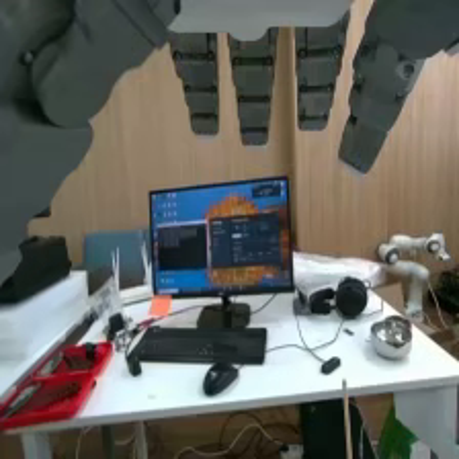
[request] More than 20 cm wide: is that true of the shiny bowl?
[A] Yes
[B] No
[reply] B
